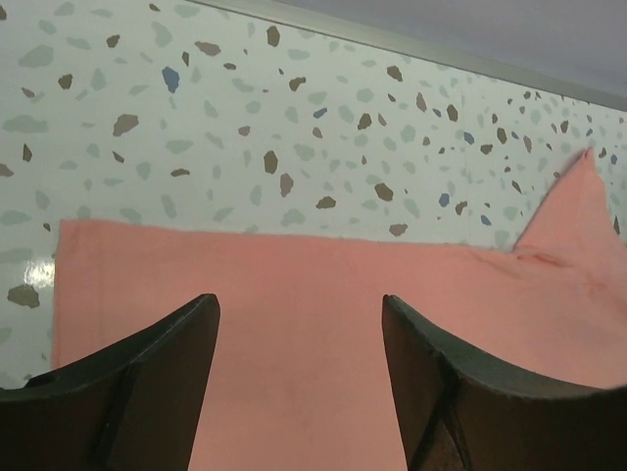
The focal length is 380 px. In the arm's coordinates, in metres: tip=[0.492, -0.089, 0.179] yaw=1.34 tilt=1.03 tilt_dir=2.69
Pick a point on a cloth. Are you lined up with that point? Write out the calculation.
Cloth: at (299, 397)
Spot straight below the gripper: (234, 298)
Error right in the image ≈ 0.055 m
Error up in the image ≈ -0.081 m
Image right, in the arm's axes = (cos(yaw), sin(yaw)) = (cos(1.34), sin(1.34)) = (0.229, 0.973)
Image up, in the arm's axes = (-sin(yaw), cos(yaw)) = (-0.973, 0.229)
Move = error right · image right + error up · image up = 0.055 · (0.229, 0.973) + (-0.081) · (-0.973, 0.229) = (0.091, 0.035) m
New position = tip + move = (0.492, -0.089) + (0.091, 0.035) = (0.583, -0.054) m
Length of the move = √(0.091² + 0.035²) = 0.097 m
Lined up (within 0.02 m)? 0.097 ≥ 0.02, so no
